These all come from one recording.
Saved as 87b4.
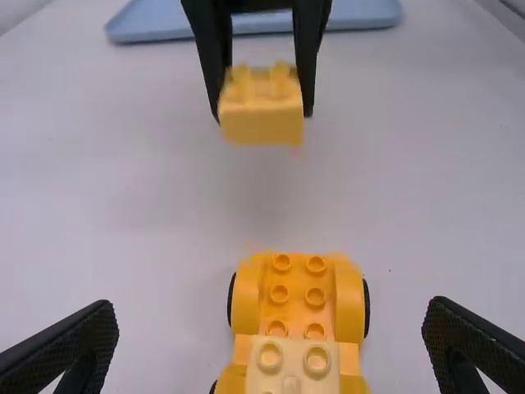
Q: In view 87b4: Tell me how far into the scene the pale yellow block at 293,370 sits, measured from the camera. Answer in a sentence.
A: I'd estimate 108 mm.
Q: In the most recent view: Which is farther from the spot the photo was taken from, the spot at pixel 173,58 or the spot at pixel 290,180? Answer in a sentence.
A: The spot at pixel 173,58 is farther.
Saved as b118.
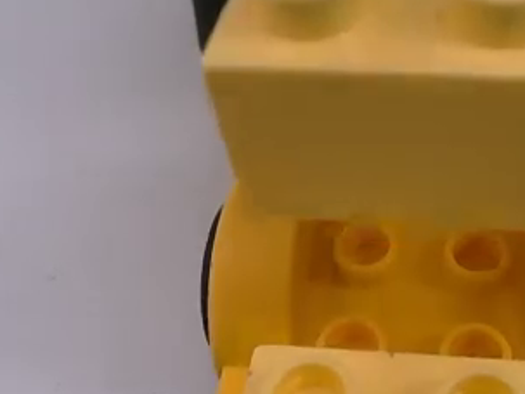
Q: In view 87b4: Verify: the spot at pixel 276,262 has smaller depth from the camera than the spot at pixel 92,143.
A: Yes.
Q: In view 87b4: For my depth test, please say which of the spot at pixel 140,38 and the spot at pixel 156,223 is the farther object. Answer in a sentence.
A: The more distant is the spot at pixel 140,38.
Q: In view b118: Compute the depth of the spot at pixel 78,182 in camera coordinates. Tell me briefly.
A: About 153 mm from the camera.
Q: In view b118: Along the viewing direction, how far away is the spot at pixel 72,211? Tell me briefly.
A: Close to 148 mm.
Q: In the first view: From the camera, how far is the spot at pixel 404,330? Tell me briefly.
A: Estimated at 152 mm.
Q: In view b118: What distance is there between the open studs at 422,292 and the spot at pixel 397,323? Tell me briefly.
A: 5 mm or so.
